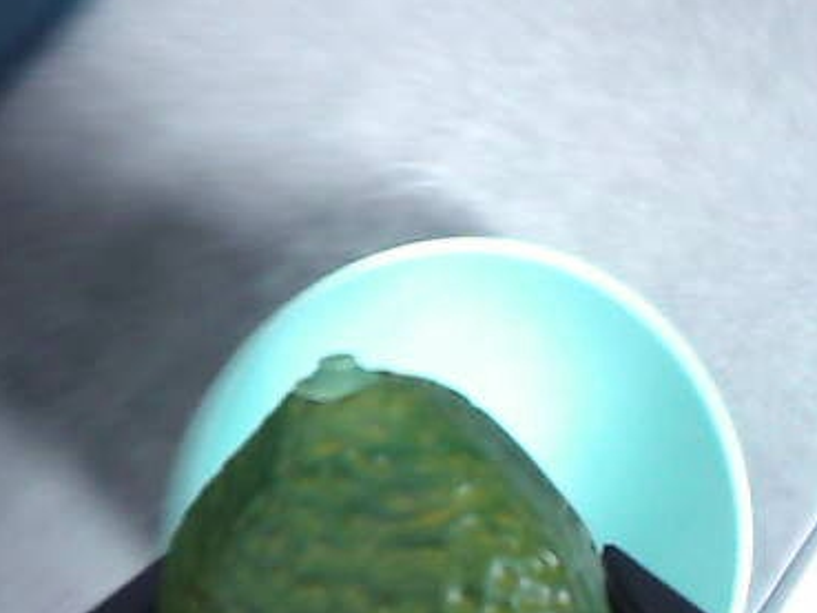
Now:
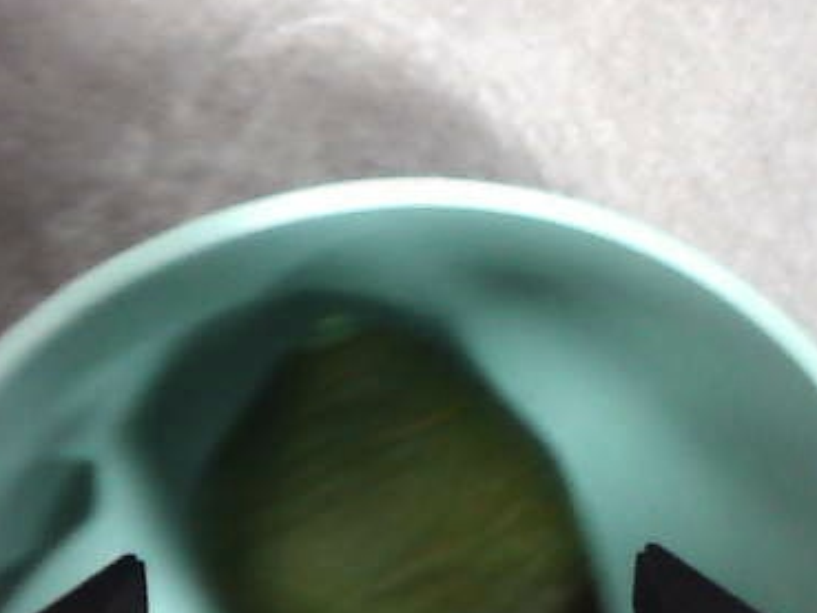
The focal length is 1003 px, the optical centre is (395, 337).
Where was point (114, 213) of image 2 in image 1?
[293, 275]
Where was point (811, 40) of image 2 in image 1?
[695, 225]
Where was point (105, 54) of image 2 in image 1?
[300, 186]
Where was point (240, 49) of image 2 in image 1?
[375, 192]
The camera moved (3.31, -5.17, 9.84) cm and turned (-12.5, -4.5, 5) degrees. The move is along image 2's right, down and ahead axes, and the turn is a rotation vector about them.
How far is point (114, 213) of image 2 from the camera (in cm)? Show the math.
Same point in image 1: (293, 275)
Lens distortion: small
With the camera's turn undone = (293, 275) rotated by (12.5, 4.5, -5) degrees = (355, 56)
Shift in x = 355 − 114 = 241 px
Pixels from centre = 355 − 395 = -40 px
Depth = (focal length × move right − pixels from centre × move ahead) / shift = (1003 × 3.31 − (-40) × 9.84) / 241 = (3319.93 − (-393.6)) / 241 = 3713.53 / 241 = 15.4 cm
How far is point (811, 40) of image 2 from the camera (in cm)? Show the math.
Same point in image 1: (695, 225)
Lens distortion: small
With the camera's turn undone = (695, 225) rotated by (12.5, 4.5, -5) degrees = (780, -44)
Shift in y = -44 − 40 = -84 px
Pixels from centre = -44 − 337 = -381 px
Depth = (focal length × move down − pixels from centre × move ahead) / shift = (1003 × (-5.17) − (-381) × 9.84) / (-84) = (-5185.51 − (-3749.04)) / (-84) = -1436.47 / (-84) = 17.1 cm
